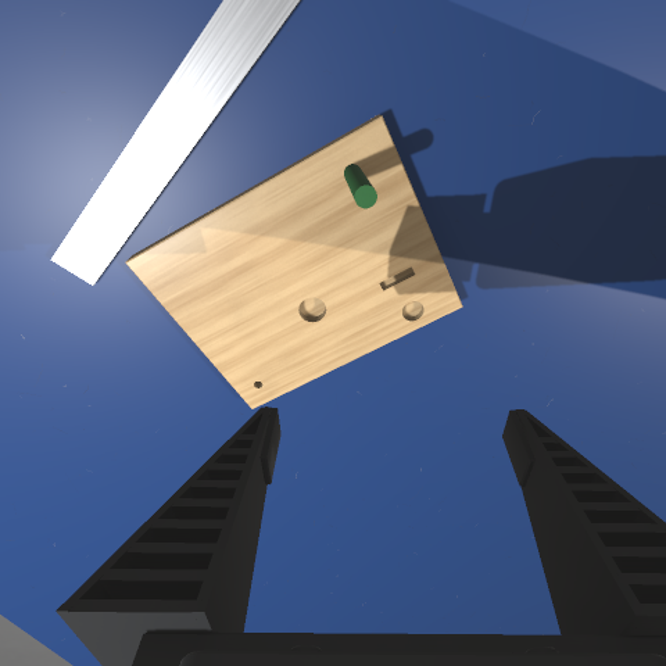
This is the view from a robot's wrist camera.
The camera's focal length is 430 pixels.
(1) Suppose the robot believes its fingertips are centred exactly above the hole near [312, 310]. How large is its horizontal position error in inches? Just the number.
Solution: 0.9
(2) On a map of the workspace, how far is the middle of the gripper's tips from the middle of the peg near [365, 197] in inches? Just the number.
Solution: 2.0
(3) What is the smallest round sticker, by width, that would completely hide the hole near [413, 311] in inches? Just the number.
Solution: 0.4
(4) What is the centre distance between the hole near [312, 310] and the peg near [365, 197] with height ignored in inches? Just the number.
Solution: 2.4
